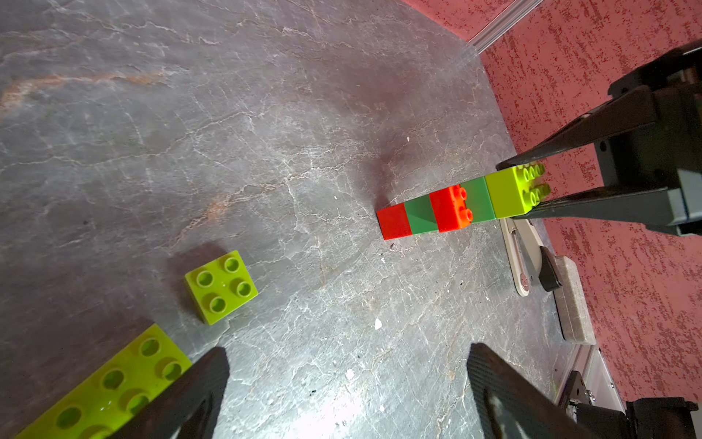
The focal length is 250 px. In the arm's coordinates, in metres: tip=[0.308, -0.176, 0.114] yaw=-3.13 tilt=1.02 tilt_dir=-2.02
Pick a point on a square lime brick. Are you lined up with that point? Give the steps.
Square lime brick: at (223, 288)
Where the gripper would land if it went straight down: (263, 344)
Gap right in the picture: about -0.035 m
Gap up in the picture: about 0.031 m
Picture right, in the arm's axes = (cos(yaw), sin(yaw)) = (cos(-3.13), sin(-3.13)) = (-1.000, -0.012)
Picture up, in the arm's axes = (-sin(yaw), cos(yaw)) = (0.012, -1.000)
Move = gap right * picture right + gap up * picture up = -0.035 * (-1.000, -0.012) + 0.031 * (0.012, -1.000) = (0.035, -0.031) m
Goal = tip + move = (0.308, -0.176) + (0.035, -0.031) = (0.343, -0.207) m
Distance to move = sqrt(0.035^2 + (-0.031)^2) = 0.047 m
Lined up (within 0.02 m)? 0.047 >= 0.02, so no
